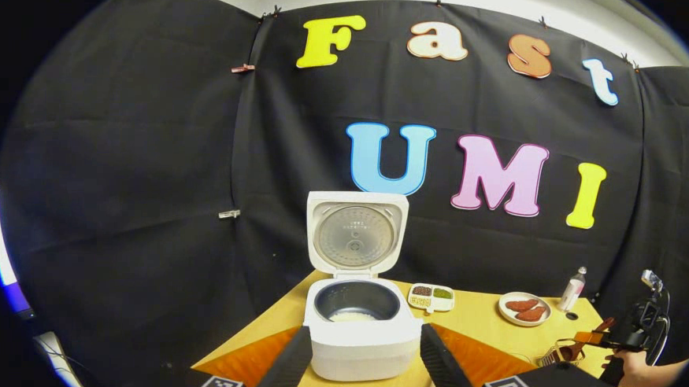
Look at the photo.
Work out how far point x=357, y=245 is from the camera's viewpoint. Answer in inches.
Approximately 24.4 inches.

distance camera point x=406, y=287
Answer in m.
Its depth is about 0.837 meters.

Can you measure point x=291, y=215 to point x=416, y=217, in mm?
Roughly 513 millimeters in a straight line.

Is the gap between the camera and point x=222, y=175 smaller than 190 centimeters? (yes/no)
yes

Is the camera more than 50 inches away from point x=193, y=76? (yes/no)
no

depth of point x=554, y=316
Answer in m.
Point x=554, y=316 sits about 0.544 meters away.

